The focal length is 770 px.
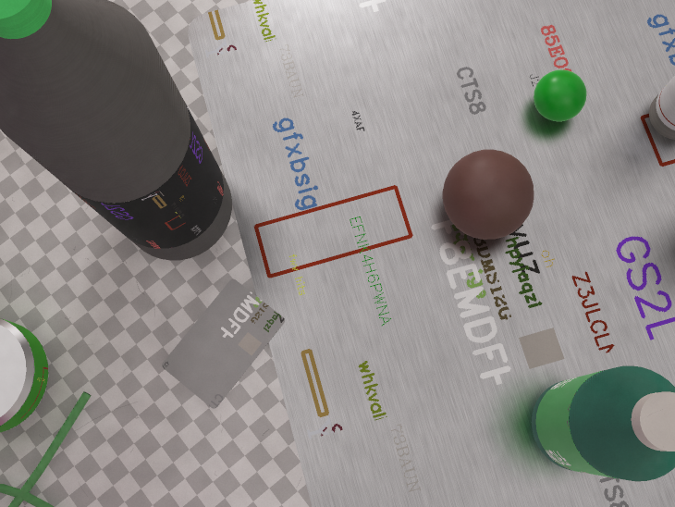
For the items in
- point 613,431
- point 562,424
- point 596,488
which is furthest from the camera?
point 596,488

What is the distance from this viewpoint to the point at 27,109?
1.165ft

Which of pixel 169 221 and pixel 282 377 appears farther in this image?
pixel 282 377

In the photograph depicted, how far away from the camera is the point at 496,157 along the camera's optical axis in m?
0.550

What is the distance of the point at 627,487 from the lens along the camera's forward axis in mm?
555

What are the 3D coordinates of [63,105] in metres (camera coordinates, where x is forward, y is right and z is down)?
(0.353, -0.126, -0.068)

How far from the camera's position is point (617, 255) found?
59.3cm

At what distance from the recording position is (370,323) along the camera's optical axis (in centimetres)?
58.6

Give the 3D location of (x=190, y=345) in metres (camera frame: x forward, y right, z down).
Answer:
(0.585, -0.112, 0.070)

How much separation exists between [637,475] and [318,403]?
0.230 m

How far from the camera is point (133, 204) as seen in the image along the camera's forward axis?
1.500ft

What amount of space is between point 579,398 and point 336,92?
0.314m

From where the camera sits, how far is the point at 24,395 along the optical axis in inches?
21.63

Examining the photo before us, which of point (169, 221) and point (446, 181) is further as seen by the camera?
point (446, 181)

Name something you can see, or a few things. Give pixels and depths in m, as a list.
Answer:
- bottle [99, 112]: 0.363 m
- ball [559, 95]: 0.584 m

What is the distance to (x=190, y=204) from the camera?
508 millimetres

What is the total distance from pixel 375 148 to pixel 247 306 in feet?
0.533

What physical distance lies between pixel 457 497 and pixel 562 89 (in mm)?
313
